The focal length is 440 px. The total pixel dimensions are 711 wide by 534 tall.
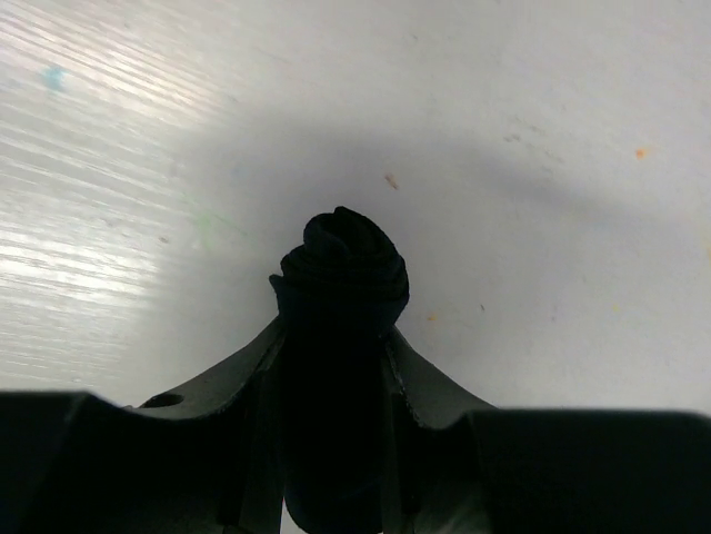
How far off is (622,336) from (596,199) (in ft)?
0.229

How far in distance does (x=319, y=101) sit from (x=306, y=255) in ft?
0.178

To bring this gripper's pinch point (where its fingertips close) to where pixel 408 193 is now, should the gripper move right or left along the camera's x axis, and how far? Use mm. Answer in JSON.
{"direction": "right", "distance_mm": 25}

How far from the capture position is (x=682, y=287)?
0.203 metres

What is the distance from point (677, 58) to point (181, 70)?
0.605 ft

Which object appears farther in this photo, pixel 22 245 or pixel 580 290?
pixel 580 290

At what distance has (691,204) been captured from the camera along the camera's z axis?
0.191m

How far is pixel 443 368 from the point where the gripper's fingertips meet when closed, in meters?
0.058

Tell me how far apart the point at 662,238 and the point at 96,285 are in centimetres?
22.7

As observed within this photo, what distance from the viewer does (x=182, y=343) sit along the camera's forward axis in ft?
0.489

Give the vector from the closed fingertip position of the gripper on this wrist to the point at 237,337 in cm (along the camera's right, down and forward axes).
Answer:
(-3.5, 0.6, 0.4)

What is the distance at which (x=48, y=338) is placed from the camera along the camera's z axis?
0.451 feet

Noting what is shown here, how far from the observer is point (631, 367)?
0.209m

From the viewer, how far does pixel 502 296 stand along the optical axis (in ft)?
0.584

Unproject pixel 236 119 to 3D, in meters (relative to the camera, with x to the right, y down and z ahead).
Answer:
(-0.037, -0.047, 0.135)

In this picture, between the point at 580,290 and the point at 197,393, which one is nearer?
the point at 197,393

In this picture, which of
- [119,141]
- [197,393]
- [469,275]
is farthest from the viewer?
[469,275]

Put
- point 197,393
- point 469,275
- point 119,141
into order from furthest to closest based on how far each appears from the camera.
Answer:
point 469,275, point 119,141, point 197,393

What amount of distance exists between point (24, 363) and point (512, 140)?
0.183m

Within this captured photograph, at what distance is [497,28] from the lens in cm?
14.8

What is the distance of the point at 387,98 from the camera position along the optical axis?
5.70 inches

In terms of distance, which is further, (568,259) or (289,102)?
(568,259)

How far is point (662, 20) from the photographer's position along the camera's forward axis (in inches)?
6.42

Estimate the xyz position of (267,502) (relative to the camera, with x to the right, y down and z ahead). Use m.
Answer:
(-0.018, 0.048, 0.089)

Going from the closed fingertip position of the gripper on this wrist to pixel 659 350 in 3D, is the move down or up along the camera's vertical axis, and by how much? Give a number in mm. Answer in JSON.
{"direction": "down", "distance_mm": 22}

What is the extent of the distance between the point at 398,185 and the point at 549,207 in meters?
0.065

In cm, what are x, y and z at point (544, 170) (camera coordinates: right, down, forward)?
(7.4, -3.8, 16.8)
